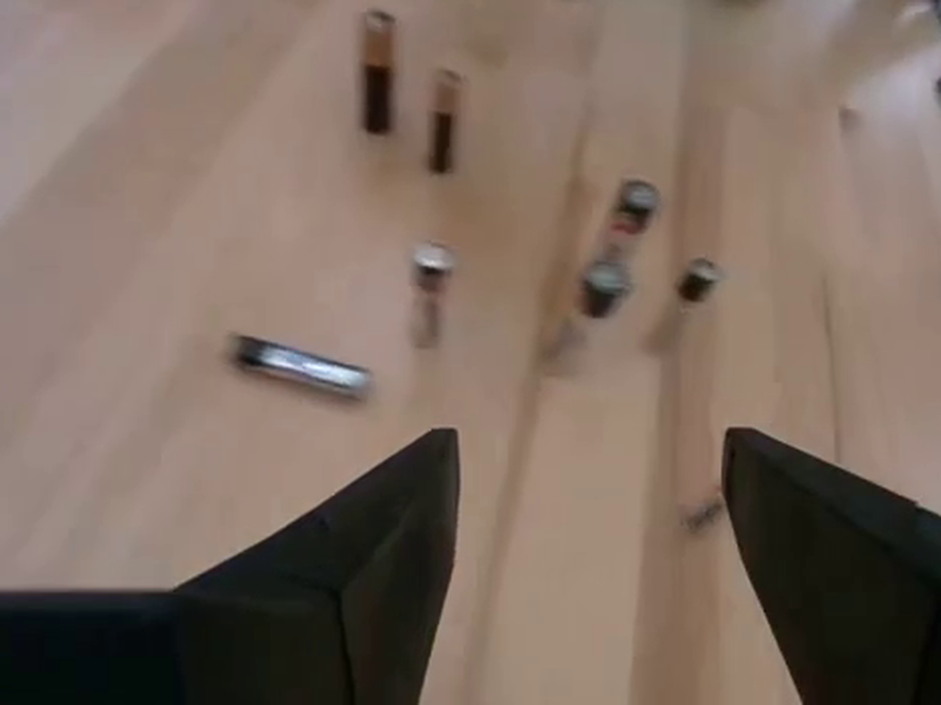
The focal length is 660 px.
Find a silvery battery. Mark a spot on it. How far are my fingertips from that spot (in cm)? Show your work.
Where the fingertips would meet: pixel (593, 463), depth ≈ 11.0 cm
Silvery battery: pixel (271, 359), depth ≈ 20.6 cm
Ahead = object depth − fingertip depth = 20.6 − 11.0 = 9.6 cm
Right of the fingertips ≈ -9.3 cm
Down from the fingertips ≈ -1.6 cm
Distance = √(ahead² + right² + down²) = √(9.6² + (-9.3)² + (-1.6)²) = 13.5 cm
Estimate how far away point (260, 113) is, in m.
0.27
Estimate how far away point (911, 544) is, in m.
0.07
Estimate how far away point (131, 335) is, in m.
0.21
